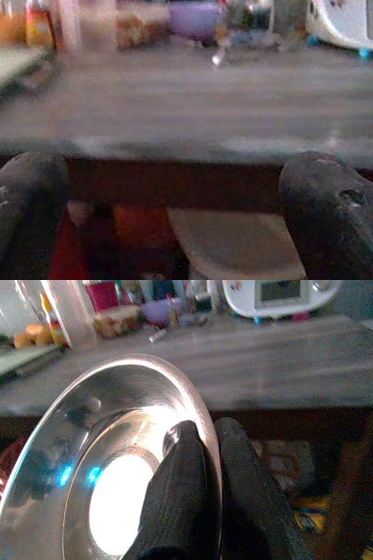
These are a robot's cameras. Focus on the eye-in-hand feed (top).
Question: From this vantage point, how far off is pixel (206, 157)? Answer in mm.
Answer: 366 mm.

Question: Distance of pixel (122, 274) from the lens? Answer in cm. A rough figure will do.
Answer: 98 cm.

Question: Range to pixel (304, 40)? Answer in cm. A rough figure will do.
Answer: 79 cm.

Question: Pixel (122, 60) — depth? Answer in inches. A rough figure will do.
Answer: 25 in.

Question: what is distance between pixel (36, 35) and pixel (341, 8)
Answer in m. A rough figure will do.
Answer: 0.51 m.

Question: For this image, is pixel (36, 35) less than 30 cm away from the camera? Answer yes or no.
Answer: No.

